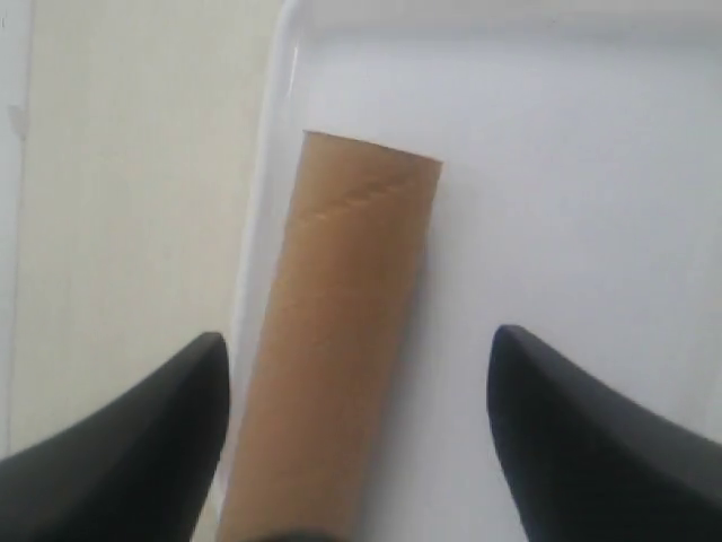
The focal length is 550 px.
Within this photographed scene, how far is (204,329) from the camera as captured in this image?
0.930 feet

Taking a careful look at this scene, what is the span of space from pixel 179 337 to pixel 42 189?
0.149m

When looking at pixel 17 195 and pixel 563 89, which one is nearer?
pixel 563 89

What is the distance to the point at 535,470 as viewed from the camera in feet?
0.319

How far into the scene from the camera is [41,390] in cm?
36.5

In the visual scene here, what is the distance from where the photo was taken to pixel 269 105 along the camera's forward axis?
252 mm

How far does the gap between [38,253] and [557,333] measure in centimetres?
32.0

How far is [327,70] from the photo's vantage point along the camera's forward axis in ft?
0.797

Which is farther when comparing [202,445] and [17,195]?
[17,195]

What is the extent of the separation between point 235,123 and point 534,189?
0.477 ft

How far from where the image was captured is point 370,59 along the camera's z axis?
232mm

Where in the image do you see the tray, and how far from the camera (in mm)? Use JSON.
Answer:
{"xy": [543, 171], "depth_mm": 198}

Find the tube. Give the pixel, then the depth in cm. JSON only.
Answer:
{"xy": [337, 338], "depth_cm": 16.3}

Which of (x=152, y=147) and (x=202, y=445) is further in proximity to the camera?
(x=152, y=147)

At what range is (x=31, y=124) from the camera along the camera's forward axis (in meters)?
0.359

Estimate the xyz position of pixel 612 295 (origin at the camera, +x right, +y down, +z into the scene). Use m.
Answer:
(0.085, 0.017, 0.187)

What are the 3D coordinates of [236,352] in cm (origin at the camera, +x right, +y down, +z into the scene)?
(-5.9, 5.1, 26.6)

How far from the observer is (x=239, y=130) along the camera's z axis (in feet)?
0.873

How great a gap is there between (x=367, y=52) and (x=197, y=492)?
0.185 metres
